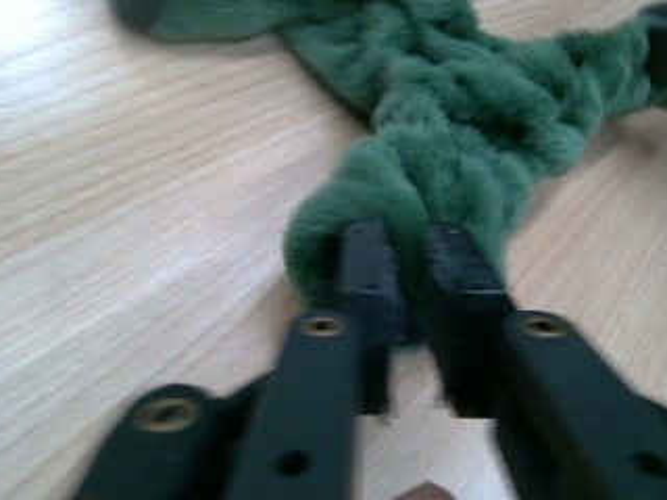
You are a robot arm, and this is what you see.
**Question:** What's the z-distance of the green fleece located at column 470, row 115 from the camera in cm?
**Answer:** 15.7 cm

**Question:** How far back from the lens is the surface at column 388, row 476 in cm?
**Answer:** 11.4 cm

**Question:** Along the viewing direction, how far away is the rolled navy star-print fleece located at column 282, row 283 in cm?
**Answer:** I don't see any rolled navy star-print fleece in this image.

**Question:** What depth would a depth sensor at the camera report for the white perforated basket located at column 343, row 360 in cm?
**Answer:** The camera can't see the white perforated basket from here.

